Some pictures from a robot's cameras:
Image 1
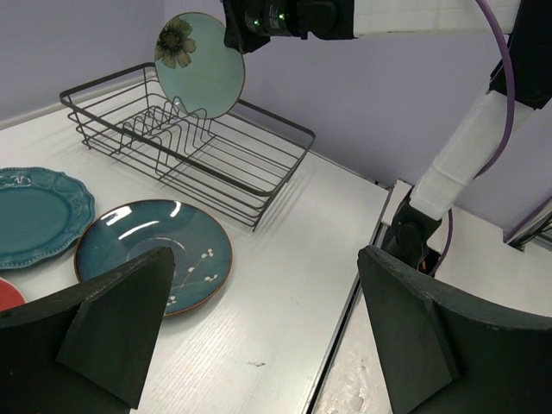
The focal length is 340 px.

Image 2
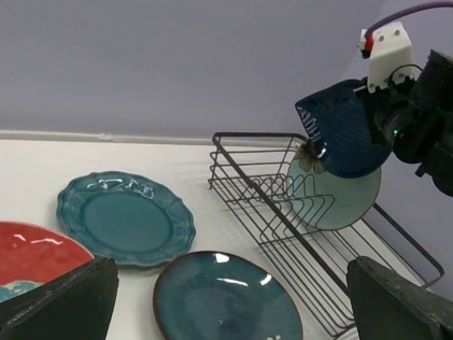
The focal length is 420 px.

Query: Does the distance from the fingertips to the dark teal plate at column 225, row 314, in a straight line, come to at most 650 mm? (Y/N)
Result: Y
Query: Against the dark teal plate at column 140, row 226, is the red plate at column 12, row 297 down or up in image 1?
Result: down
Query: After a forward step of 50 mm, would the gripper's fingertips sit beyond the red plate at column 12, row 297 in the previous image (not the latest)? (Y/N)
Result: N
